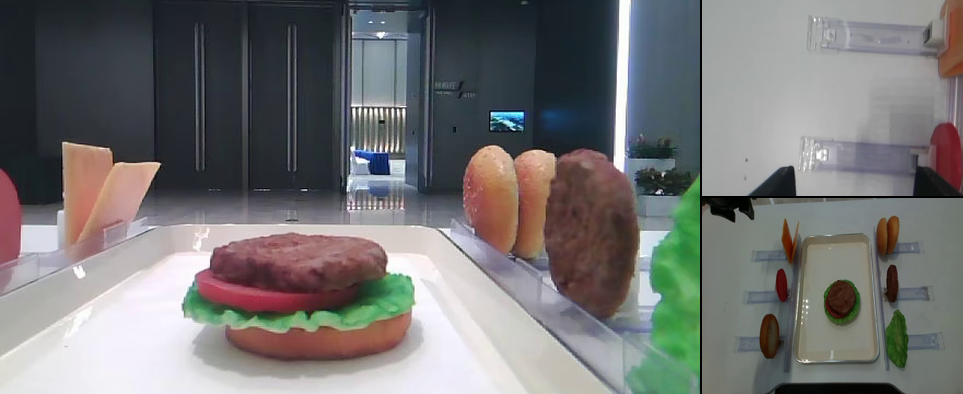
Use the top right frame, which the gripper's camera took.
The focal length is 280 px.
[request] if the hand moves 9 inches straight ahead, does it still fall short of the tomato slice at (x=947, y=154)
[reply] no
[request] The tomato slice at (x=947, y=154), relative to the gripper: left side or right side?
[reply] right
